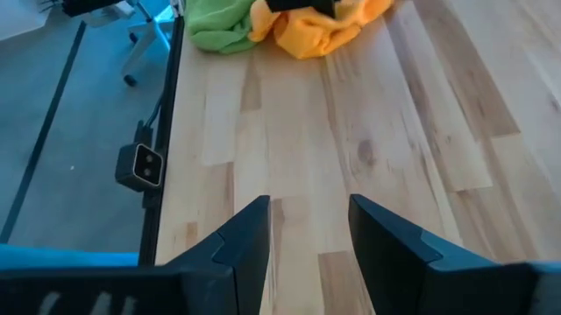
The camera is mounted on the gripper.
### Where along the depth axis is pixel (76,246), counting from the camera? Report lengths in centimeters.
138.4cm

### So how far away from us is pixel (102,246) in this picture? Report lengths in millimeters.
1345mm

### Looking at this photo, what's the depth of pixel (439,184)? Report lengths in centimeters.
28.5cm

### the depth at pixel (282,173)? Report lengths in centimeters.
33.2cm

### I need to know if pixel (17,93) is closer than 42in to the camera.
No

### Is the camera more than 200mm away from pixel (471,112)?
Yes

